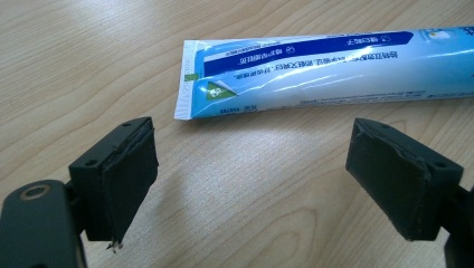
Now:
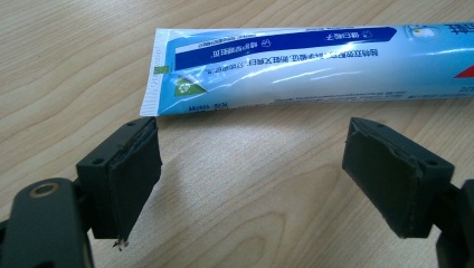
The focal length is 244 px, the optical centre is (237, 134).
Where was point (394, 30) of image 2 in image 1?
[411, 34]
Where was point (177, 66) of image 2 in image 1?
[206, 73]
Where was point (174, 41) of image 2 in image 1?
[202, 51]
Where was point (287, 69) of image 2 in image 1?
[312, 72]
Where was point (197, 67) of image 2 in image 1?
[225, 73]
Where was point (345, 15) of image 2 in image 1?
[359, 24]
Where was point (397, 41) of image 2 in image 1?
[415, 44]
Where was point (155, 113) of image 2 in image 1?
[189, 116]
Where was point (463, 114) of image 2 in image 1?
out of view
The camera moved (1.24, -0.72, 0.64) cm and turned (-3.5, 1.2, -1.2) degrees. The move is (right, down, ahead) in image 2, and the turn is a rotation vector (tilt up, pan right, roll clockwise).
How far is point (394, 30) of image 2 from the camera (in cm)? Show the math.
Match in image 1: (411, 34)
Lens distortion: small
Corrected for the turn = (411, 34) rotated by (3.5, -1.2, 1.2) degrees = (410, 21)
Parallax in x = 410 - 394 = 16 px
Pixels from centre = 410 - 237 = 173 px
Depth = (focal length * move right - pixels from centre * move ahead) / parallax = (244 * 1.24 - 173 * 0.64) / 16 = (302.56 - 110.72) / 16 = 191.84 / 16 = 12.0 cm
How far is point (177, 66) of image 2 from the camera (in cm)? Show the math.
Match in image 1: (206, 73)
Lens distortion: small
Corrected for the turn = (206, 73) rotated by (3.5, -1.2, 1.2) degrees = (202, 56)
Parallax in x = 202 - 177 = 25 px
Pixels from centre = 202 - 237 = -35 px
Depth = (focal length * move right - pixels from centre * move ahead) / parallax = (244 * 1.24 - (-35) * 0.64) / 25 = (302.56 - (-22.4)) / 25 = 324.96 / 25 = 13.0 cm
